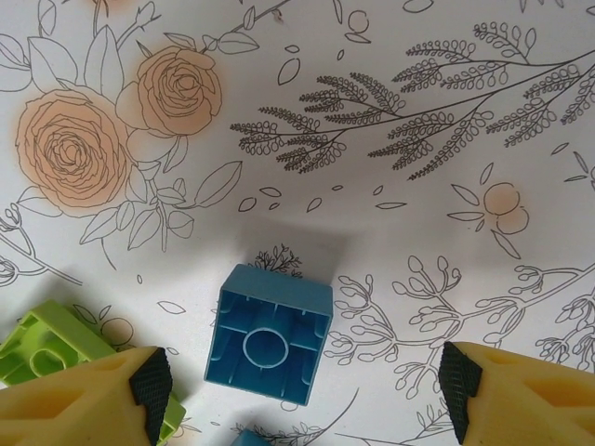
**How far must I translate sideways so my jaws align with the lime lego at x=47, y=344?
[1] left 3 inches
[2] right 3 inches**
1

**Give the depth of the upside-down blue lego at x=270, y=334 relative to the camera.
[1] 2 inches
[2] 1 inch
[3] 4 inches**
3

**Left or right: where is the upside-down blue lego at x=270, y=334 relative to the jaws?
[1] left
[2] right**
1

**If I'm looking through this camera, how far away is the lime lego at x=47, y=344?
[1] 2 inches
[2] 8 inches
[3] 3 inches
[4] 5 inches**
4

